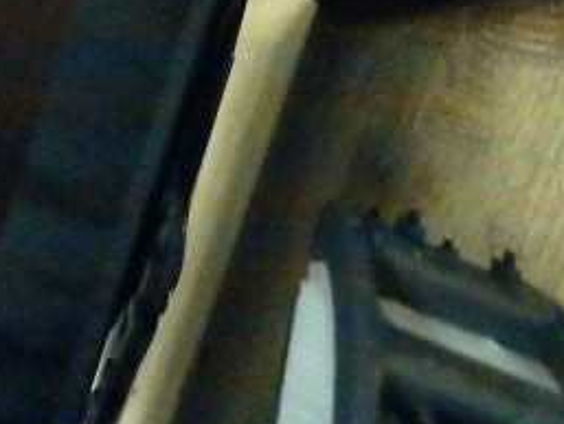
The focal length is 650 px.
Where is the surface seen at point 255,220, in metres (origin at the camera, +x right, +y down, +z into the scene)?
(-0.012, 0.003, 0.264)

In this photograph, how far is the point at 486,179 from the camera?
119mm

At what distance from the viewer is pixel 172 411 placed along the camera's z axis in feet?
1.04

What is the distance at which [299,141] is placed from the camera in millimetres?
239

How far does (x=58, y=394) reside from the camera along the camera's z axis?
18.81 inches

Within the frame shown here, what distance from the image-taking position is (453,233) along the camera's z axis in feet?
0.41

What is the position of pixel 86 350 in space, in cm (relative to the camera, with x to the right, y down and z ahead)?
(-13.7, 9.4, 47.6)

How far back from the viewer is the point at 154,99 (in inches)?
18.42

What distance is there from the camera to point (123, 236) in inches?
18.52

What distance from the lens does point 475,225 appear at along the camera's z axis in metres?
0.12

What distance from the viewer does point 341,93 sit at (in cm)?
20.8
